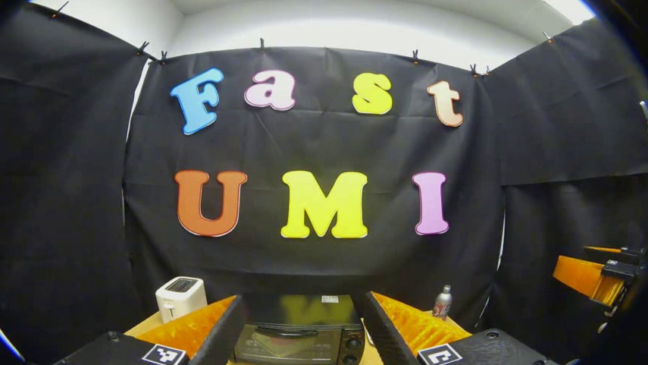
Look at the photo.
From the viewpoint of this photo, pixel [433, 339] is 7.7 centimeters away.
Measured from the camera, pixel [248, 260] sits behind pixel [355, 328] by 40.7 centimeters.
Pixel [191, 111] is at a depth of 89.6 centimeters.
